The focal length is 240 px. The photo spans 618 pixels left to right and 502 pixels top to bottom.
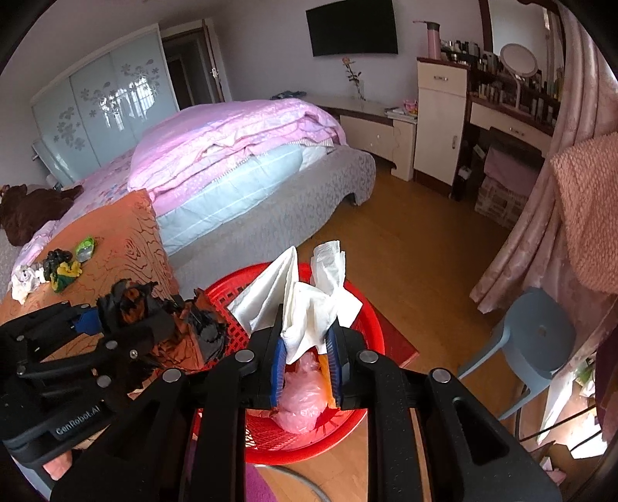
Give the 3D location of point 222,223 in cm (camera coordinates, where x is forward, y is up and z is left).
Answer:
(83.6, 11.5, 31.1)

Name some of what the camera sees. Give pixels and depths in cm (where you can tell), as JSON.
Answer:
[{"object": "pink bag", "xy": [301, 394], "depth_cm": 26.6}, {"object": "white tissue", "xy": [309, 305], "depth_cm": 9.6}, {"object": "grey stool", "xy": [529, 340]}, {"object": "pink bed", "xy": [240, 155], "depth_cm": 78.5}, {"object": "wrapper", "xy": [210, 332], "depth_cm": 13.9}]

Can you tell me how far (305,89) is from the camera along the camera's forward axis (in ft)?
6.833

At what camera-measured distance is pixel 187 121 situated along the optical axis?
1003 millimetres

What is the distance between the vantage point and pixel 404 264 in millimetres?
920

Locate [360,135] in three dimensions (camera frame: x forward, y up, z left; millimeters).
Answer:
(1450, 809, -365)

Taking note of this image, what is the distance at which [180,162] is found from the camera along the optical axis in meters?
0.676

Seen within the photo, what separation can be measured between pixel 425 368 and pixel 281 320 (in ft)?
2.391

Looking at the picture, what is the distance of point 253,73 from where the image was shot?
2.553m

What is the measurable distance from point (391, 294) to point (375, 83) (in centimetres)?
161.2

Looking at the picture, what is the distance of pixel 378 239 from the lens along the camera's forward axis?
1.035m

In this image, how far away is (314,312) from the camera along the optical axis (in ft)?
0.310

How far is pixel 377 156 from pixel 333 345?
170.8 cm

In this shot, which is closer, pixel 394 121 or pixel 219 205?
pixel 219 205

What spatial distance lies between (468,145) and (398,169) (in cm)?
49.7

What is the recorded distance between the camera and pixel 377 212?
45.92 inches

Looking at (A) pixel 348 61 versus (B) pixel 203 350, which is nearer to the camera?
(B) pixel 203 350
